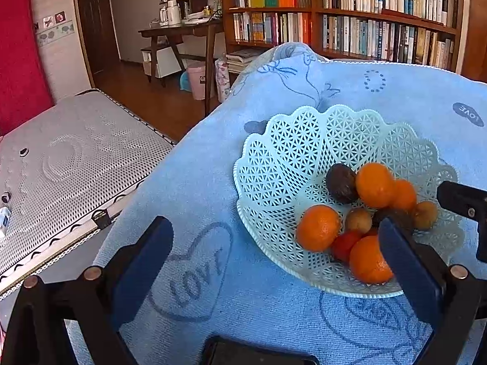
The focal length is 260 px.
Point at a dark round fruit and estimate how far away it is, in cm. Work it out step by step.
Pixel: (341, 183)
Opposite edges: (339, 163), (343, 204)
Size in pixels = sqrt((343 - 339)**2 + (204 - 163)**2) = 41 px
Actual size ~ 3.9 cm
Distance from the camera = focal length * actual size / size in pixels = 260 * 3.9 / 41 = 24.7 cm
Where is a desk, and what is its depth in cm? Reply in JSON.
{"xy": [182, 30], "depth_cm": 183.1}
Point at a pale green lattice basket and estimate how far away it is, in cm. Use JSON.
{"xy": [297, 149], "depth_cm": 27.9}
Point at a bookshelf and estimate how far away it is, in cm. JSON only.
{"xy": [360, 12], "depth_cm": 118.0}
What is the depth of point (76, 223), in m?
0.643
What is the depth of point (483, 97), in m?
0.433
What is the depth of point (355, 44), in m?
1.321
